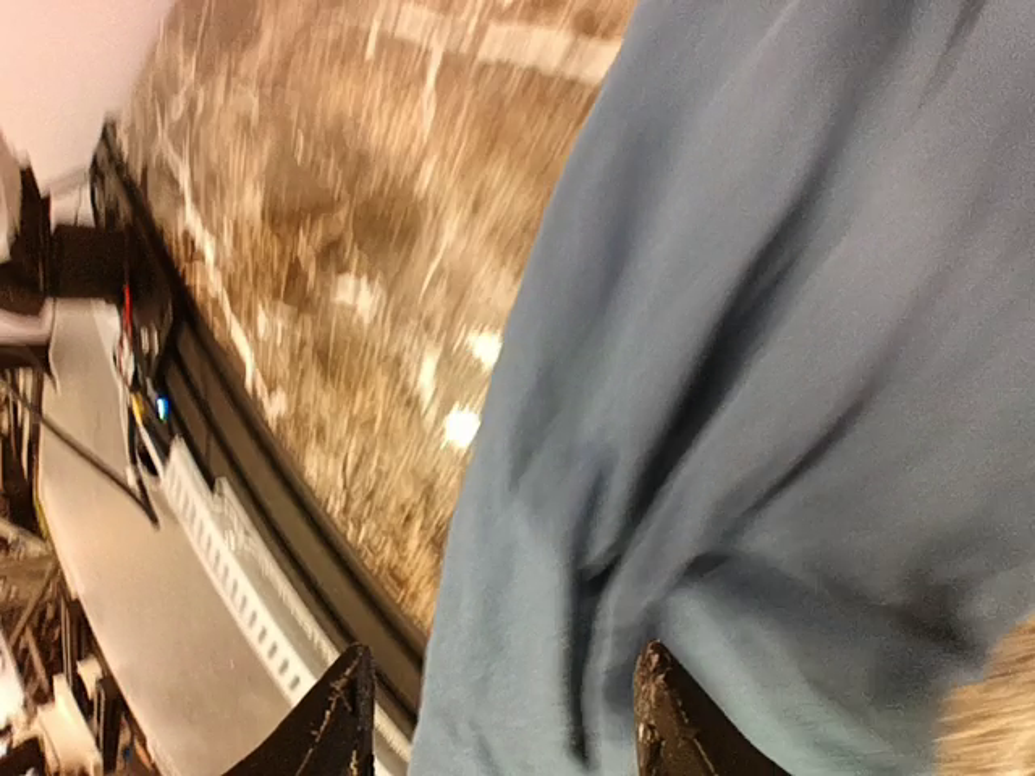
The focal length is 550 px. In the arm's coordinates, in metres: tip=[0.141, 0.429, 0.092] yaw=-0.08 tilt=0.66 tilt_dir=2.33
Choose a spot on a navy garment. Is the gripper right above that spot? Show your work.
Navy garment: at (756, 453)
Spot straight below the gripper: (629, 558)
Error right in the picture ≈ 0.035 m
Error up in the picture ≈ 0.034 m
Picture right, in the arm's axes = (cos(yaw), sin(yaw)) = (cos(-0.08), sin(-0.08)) = (0.997, -0.080)
Picture up, in the arm's axes = (-sin(yaw), cos(yaw)) = (0.080, 0.997)
Move = error right × picture right + error up × picture up = 0.035 × (0.997, -0.080) + 0.034 × (0.080, 0.997) = (0.038, 0.031) m
Goal = tip + move = (0.141, 0.429) + (0.038, 0.031) = (0.179, 0.460) m
Distance to move = √(0.038² + 0.031²) = 0.049 m
Lined up (within 0.02 m)? 0.049 ≥ 0.02, so no
